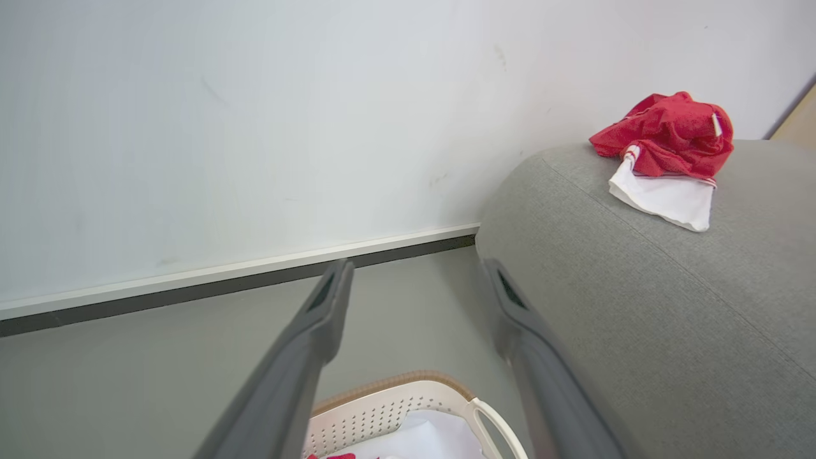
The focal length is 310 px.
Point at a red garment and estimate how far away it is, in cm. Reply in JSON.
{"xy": [667, 125], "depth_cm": 38.3}
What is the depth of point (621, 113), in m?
0.716
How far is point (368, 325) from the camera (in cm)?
59.4
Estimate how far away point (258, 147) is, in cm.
45.0
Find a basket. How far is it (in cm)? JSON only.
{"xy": [361, 415], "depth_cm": 37.7}
